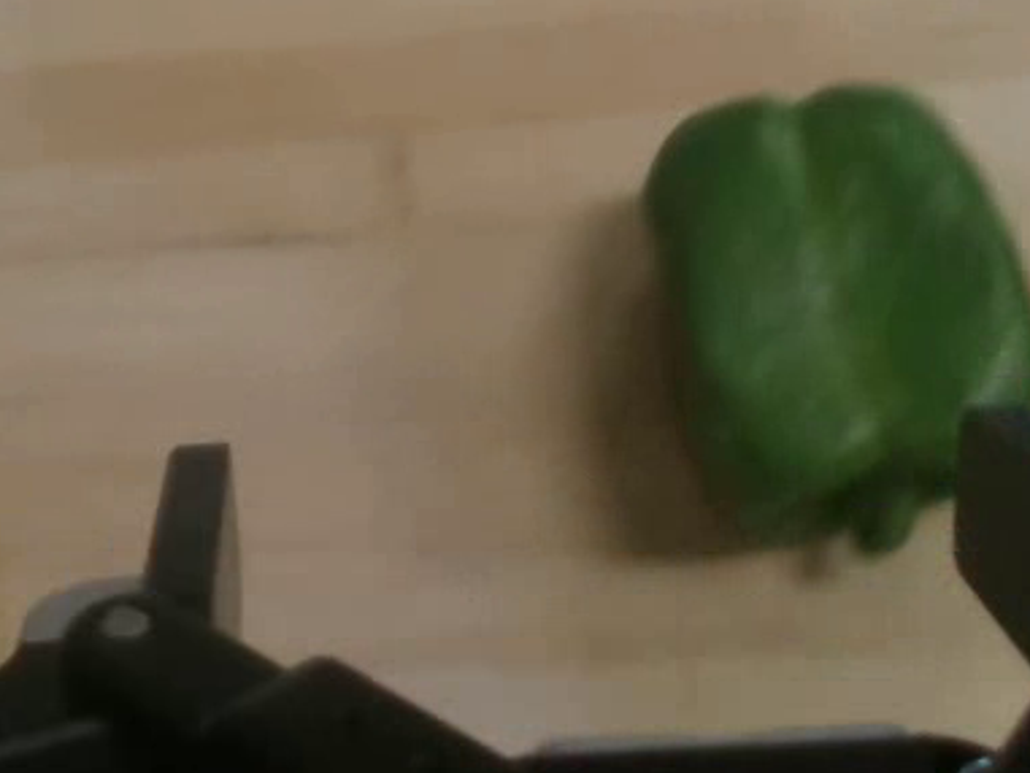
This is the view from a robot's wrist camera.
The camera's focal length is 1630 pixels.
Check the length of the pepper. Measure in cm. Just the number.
8.8

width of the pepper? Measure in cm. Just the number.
6.2

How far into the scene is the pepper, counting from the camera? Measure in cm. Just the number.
29.6

